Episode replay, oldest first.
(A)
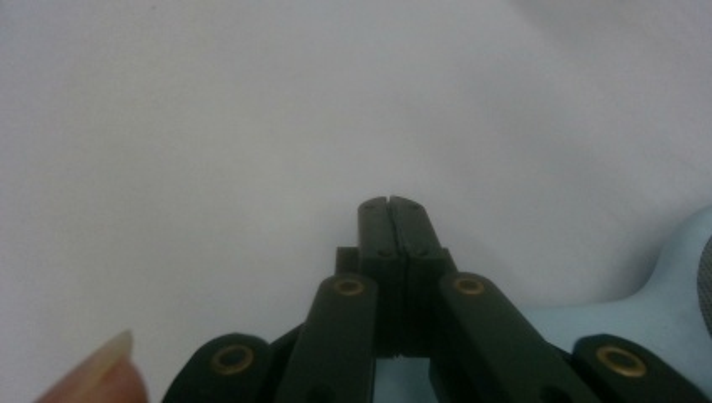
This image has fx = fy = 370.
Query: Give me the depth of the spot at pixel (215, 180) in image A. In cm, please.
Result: 14.0 centimetres
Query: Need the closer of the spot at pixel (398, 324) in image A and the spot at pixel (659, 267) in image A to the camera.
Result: the spot at pixel (398, 324) in image A
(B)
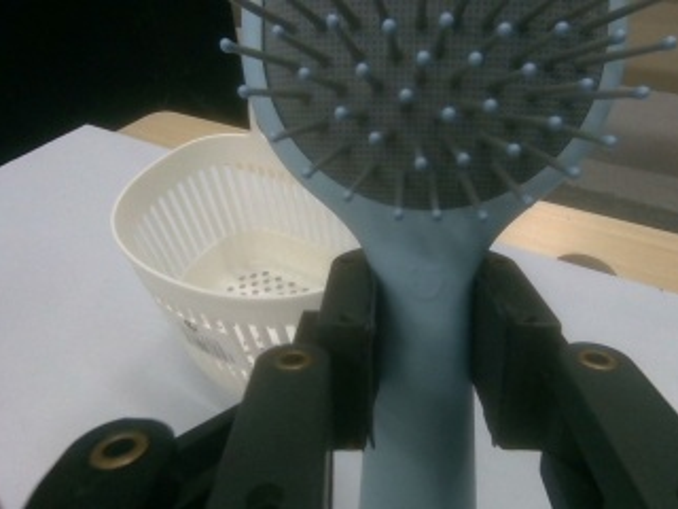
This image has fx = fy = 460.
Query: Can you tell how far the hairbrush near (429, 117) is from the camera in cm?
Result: 7.8 centimetres
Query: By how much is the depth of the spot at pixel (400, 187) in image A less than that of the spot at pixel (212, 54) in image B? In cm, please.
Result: 137.2 centimetres
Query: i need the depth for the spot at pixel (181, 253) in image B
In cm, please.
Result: 29.8 centimetres
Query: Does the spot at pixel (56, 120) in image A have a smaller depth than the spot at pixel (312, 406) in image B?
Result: nope
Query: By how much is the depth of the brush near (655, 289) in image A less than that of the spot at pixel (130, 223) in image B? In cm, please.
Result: 15.7 centimetres
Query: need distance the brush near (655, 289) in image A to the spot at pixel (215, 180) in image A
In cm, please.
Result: 14.3 centimetres
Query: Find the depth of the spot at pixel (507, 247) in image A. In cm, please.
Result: 12.9 centimetres
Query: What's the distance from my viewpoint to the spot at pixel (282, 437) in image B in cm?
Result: 5.6 centimetres
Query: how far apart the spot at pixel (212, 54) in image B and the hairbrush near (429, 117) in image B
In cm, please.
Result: 161.3 centimetres
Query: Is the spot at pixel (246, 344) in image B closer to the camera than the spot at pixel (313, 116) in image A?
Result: nope
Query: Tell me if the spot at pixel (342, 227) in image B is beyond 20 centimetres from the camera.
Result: yep
